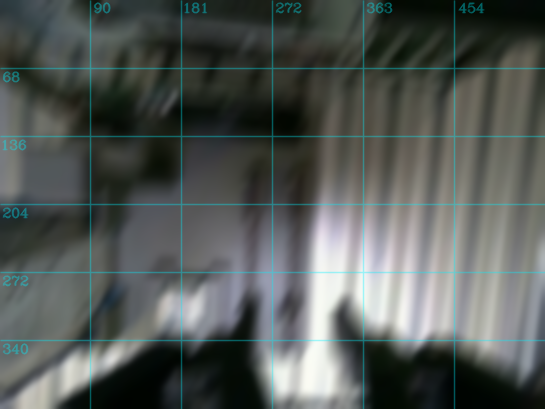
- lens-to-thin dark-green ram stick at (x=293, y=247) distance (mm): 287
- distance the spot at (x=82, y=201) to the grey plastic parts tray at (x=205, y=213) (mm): 136
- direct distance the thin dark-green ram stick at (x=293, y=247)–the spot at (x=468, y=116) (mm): 185
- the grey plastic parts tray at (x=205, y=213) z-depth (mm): 285
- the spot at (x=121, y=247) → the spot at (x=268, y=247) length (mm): 126
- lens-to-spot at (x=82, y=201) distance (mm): 153
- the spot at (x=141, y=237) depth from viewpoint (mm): 287
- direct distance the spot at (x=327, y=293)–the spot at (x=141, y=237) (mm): 168
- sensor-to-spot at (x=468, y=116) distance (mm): 283
